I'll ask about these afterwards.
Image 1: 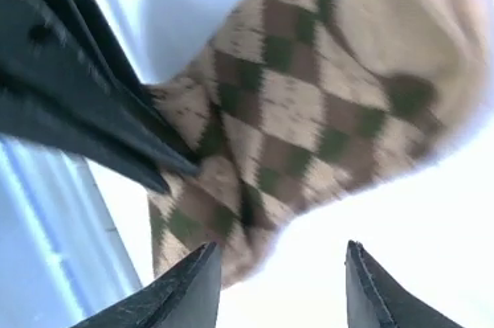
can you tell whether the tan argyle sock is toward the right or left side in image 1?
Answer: right
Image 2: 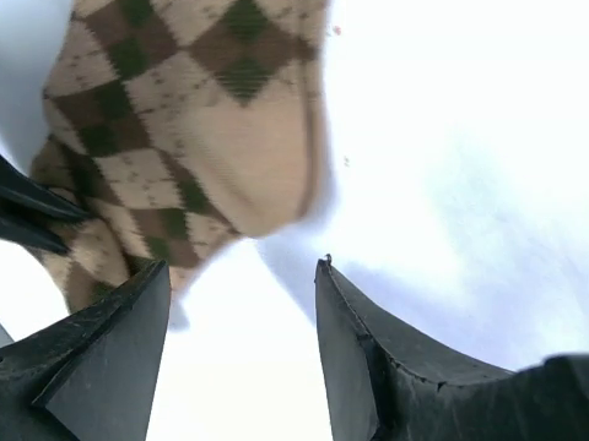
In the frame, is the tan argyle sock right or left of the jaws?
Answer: left
